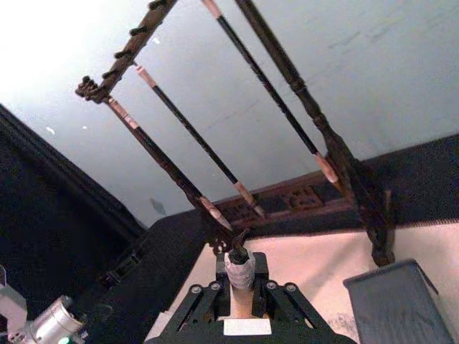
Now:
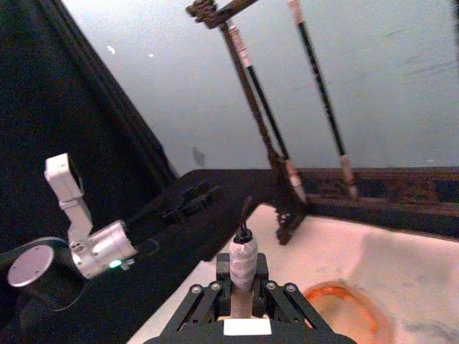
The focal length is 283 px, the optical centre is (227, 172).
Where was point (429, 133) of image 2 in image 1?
hidden
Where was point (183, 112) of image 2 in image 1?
[129, 170]
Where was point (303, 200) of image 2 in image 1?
[229, 228]
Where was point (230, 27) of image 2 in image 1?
[109, 100]
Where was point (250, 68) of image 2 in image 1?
[139, 128]
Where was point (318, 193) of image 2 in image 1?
[239, 219]
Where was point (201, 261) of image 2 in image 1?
[160, 313]
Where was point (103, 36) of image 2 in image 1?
[40, 119]
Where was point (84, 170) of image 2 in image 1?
[50, 249]
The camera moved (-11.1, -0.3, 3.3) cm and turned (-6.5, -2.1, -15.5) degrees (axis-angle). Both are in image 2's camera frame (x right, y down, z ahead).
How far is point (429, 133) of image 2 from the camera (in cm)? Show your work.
Same point in image 1: hidden, so can't triangulate
Estimated depth ≈ 42.4 cm
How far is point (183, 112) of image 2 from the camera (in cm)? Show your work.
Same point in image 1: (129, 170)
Lens distortion: small
With the camera's turn undone = (129, 170) rotated by (6.5, 2.1, 15.5) degrees = (148, 113)
Disparity in x = 148 - 183 = -35 px
Pixels from centre = 148 - 227 = -79 px
Depth = (focal length · move right - pixels from centre · move ahead) / disparity = (283 · (-11.1) - (-79) · 3.3) / (-35) = (-3141.3 - (-260.7)) / (-35) = -2880.6 / (-35) = 82.3 cm
